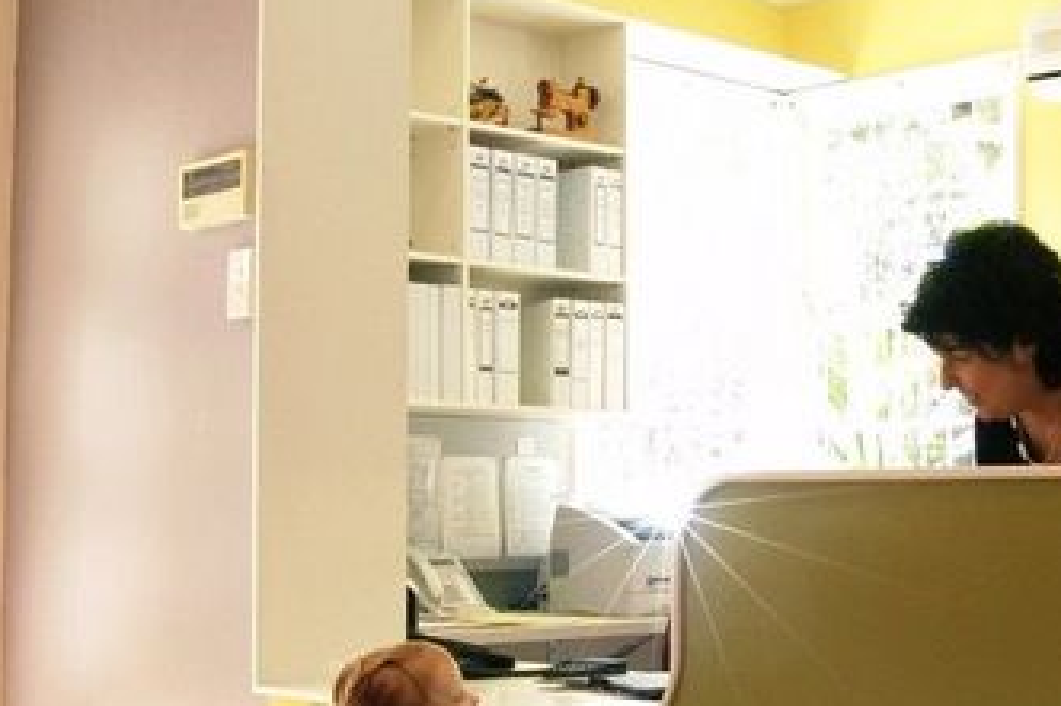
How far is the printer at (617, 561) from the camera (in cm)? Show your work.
Edges: (546, 561), (674, 561)
Physical span: about 32.0 cm
Span in the image = 674 - 546 = 128 px
Focal length: about 1930 px
Distance = focal length * physical span / span in the image = 1930 * 32.0 / 128 = 482.5 cm
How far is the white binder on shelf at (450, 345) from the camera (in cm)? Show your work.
Edges: (452, 284), (451, 406)
Physical span: about 30.4 cm
Span in the image = sqrt((452 - 451)^2 + (406 - 284)^2) = 122 px
Distance = focal length * physical span / span in the image = 1930 * 30.4 / 122 = 480.9 cm
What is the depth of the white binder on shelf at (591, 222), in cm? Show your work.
Edges: (592, 164), (590, 276)
Physical span: about 30.4 cm
Span in the image = sqrt((592 - 590)^2 + (276 - 164)^2) = 112 px
Distance = focal length * physical span / span in the image = 1930 * 30.4 / 112 = 523.9 cm
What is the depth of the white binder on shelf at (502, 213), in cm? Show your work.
Edges: (502, 153), (502, 261)
Physical span: about 28.1 cm
Span in the image = 261 - 153 = 108 px
Distance = focal length * physical span / span in the image = 1930 * 28.1 / 108 = 502.2 cm
